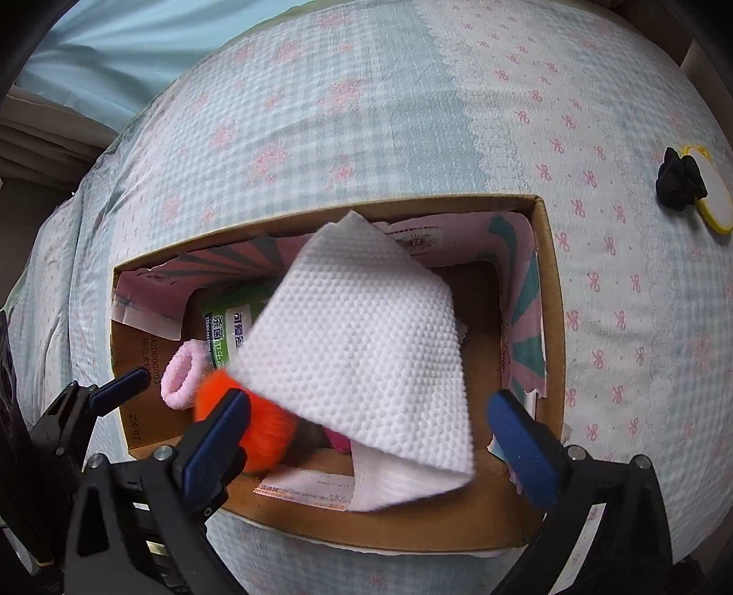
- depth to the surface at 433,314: 137 mm
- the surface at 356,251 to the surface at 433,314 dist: 49 mm
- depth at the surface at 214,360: 198 mm
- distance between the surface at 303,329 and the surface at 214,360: 124 mm
